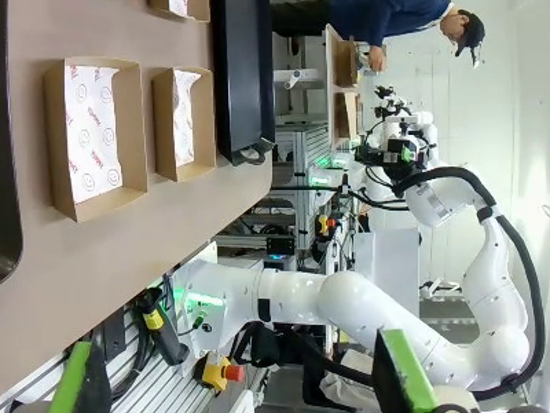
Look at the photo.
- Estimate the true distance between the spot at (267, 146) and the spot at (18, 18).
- Approx. 0.717 m
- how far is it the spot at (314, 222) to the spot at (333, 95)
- Approx. 0.711 m
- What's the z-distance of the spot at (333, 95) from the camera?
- Approx. 2.304 m
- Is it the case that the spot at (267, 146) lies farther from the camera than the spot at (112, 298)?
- Yes
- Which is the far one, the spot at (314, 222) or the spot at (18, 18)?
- The spot at (314, 222)
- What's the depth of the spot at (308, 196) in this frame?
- Approx. 2.564 m
